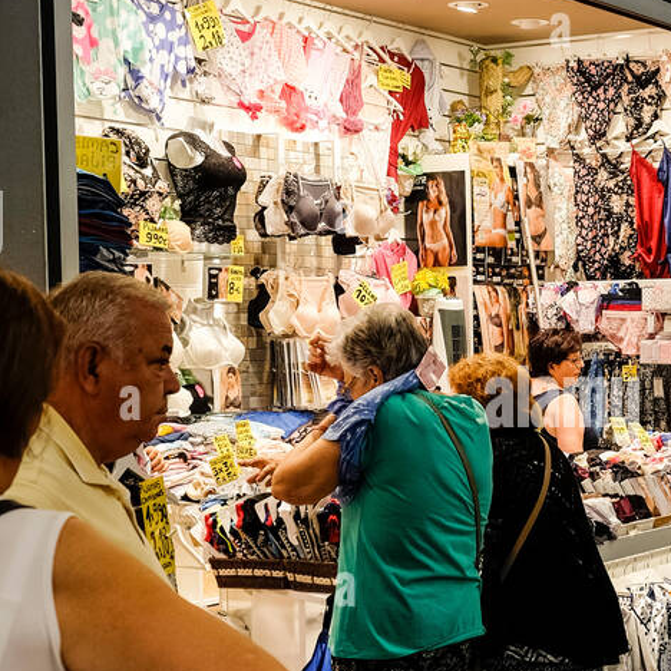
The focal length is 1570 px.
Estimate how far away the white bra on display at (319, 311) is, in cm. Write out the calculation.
Opposite edges: (311, 277), (311, 338)
Real span ≈ 25.3 cm
Span in pixels = 338 - 277 = 61 px
Depth = focal length × real span / span in pixels = 1570 × 25.3 / 61 = 651.2 cm
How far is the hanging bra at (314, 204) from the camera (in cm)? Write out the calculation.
Opposite edges: (282, 204), (344, 204)
Real span ≈ 25.1 cm
Span in pixels = 344 - 282 = 62 px
Depth = focal length × real span / span in pixels = 1570 × 25.1 / 62 = 635.6 cm
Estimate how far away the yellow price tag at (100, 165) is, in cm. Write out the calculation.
Opposite edges: (117, 140), (118, 192)
Real span ≈ 12.1 cm
Span in pixels = √((118 - 117)² + (192 - 140)²) = 52 px
Depth = focal length × real span / span in pixels = 1570 × 12.1 / 52 = 365.3 cm
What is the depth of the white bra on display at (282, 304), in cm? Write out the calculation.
Opposite edges: (283, 270), (277, 337)
Real span ≈ 27.0 cm
Span in pixels = √((283 - 277)² + (337 - 270)²) = 67 px
Depth = focal length × real span / span in pixels = 1570 × 27.0 / 67 = 632.7 cm
